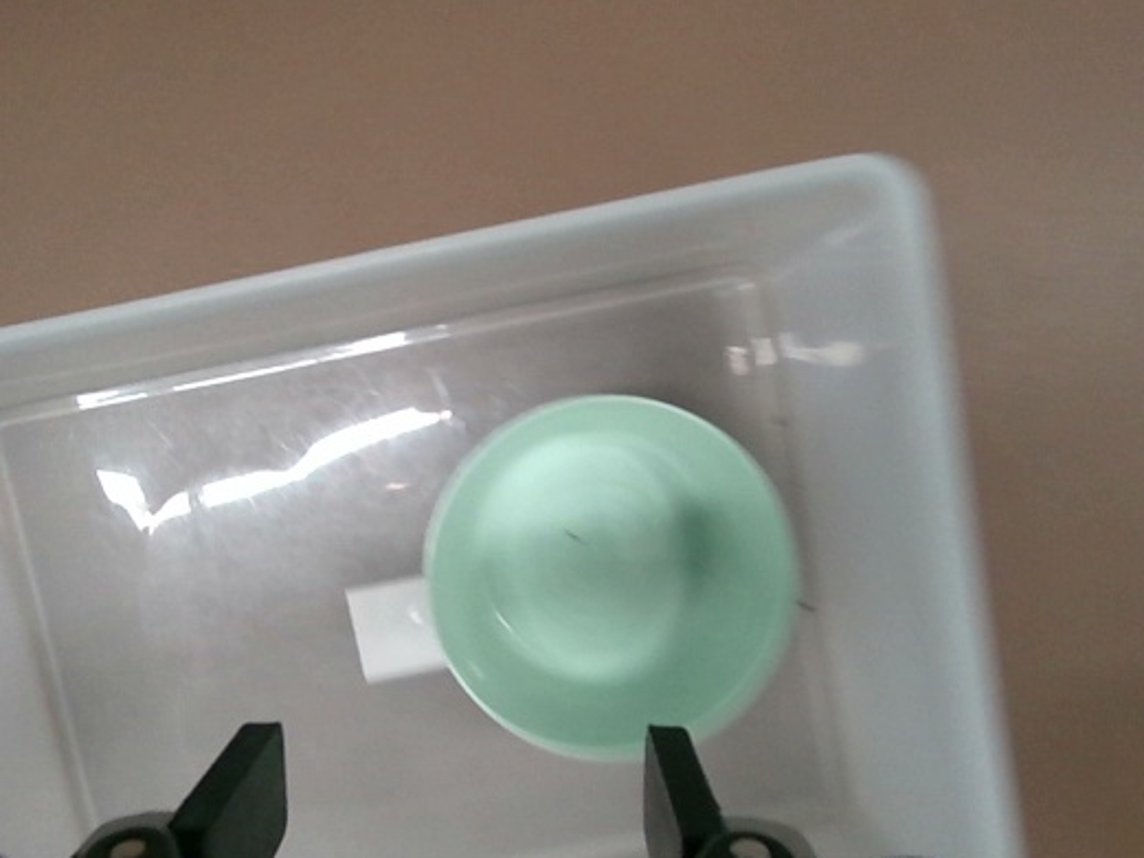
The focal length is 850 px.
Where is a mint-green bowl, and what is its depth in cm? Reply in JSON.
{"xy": [609, 565], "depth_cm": 32.7}
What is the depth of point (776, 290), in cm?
31.0
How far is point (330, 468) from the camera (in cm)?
32.2
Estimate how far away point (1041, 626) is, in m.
0.331
